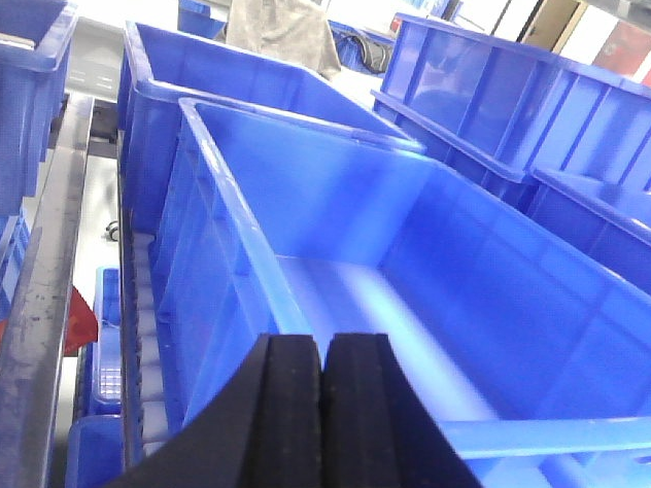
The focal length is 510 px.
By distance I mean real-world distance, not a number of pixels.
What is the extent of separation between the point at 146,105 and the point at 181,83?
47.4 centimetres

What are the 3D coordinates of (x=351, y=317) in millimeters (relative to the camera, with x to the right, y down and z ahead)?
(29, 81, 565)

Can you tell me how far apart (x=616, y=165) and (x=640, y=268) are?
0.895 ft

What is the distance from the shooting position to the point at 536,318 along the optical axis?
1.618 feet

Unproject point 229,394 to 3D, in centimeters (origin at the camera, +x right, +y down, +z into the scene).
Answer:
(-1.7, 2.6, 9.0)

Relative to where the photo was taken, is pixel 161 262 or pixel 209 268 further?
pixel 161 262

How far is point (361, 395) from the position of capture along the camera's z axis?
9.0 centimetres

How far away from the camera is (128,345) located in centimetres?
42.1

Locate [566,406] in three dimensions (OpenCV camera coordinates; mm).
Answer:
(207, 140, 455)

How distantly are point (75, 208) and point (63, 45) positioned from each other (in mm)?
171

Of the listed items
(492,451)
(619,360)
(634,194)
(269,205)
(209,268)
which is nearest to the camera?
(492,451)

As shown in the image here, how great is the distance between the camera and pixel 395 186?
2.087 ft

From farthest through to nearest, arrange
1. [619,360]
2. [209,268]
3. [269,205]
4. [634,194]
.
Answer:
[634,194] → [269,205] → [619,360] → [209,268]

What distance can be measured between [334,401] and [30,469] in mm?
277

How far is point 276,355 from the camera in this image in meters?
0.103

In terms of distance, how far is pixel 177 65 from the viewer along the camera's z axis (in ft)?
3.029

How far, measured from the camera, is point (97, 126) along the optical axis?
2.682 ft

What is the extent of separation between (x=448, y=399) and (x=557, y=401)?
9.3 cm

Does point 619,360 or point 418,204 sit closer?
point 619,360

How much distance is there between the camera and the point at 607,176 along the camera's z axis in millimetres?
838

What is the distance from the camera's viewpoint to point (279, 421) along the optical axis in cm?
8.6

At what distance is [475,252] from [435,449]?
0.514 meters

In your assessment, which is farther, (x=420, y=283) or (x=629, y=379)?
(x=420, y=283)
